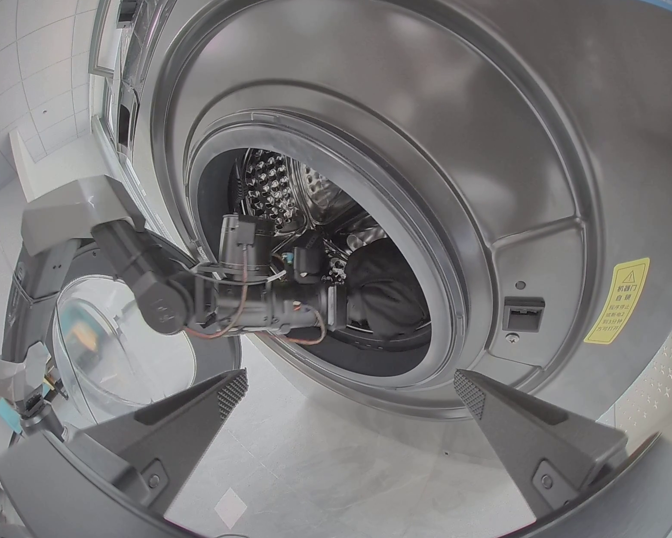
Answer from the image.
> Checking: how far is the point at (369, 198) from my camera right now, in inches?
4.3 inches
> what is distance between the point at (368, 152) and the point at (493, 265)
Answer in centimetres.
8.2 centimetres
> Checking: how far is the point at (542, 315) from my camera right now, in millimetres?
90 millimetres
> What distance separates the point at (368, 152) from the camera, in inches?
3.7 inches
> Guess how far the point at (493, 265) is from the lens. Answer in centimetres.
9.6 centimetres
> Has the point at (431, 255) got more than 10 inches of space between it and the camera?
No
